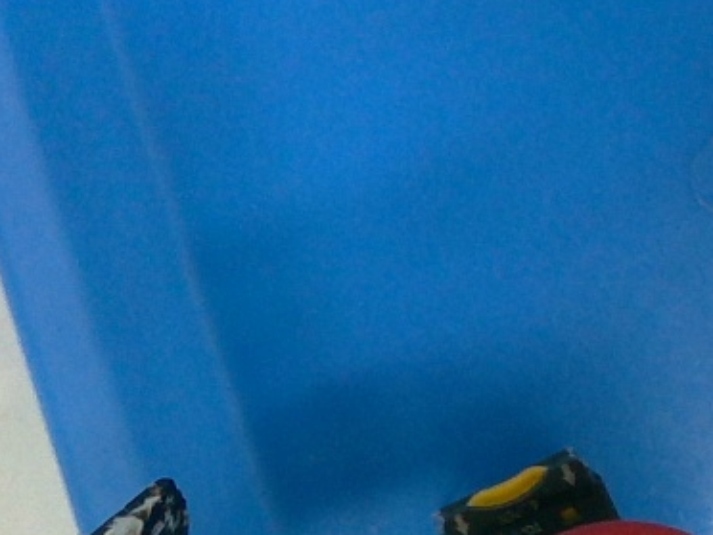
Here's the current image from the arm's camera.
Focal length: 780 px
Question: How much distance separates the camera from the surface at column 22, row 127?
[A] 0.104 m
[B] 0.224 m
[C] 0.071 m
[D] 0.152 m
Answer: D

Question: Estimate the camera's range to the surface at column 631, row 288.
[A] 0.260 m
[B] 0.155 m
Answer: B

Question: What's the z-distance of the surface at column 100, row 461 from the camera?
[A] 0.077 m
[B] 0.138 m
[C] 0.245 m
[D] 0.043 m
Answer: B

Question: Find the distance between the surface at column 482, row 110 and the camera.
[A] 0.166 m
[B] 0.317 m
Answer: A

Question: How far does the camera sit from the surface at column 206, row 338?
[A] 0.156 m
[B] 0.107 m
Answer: A

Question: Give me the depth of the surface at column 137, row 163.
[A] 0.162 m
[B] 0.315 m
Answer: A

